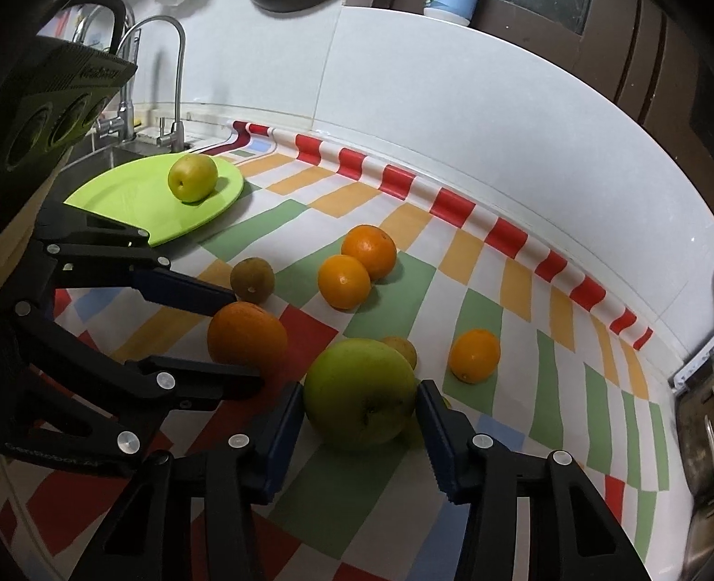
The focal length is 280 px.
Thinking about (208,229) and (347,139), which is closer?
(208,229)

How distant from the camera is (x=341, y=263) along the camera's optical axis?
0.18 metres

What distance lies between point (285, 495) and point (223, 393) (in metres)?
0.05

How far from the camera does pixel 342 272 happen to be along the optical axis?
0.17m

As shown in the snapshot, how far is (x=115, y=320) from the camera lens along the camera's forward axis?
0.437ft

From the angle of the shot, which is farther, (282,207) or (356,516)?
(282,207)

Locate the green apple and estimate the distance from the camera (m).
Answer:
(359,393), 0.098 m

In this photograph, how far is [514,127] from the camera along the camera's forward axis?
0.25 m

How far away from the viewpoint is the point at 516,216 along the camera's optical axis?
29.9 cm

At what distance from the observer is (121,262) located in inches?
3.82

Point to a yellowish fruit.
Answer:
(402, 350)

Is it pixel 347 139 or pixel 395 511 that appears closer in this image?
pixel 395 511

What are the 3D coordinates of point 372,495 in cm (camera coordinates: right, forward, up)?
(0.7, 10.6, -9.4)

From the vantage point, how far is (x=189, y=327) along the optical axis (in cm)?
14.7

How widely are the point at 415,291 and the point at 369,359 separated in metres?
0.12

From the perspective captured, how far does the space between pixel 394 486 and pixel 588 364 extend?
0.776 ft

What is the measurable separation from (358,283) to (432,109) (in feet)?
0.83

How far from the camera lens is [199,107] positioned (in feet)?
1.37

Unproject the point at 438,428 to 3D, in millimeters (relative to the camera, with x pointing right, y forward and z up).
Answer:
(26, 81, -44)
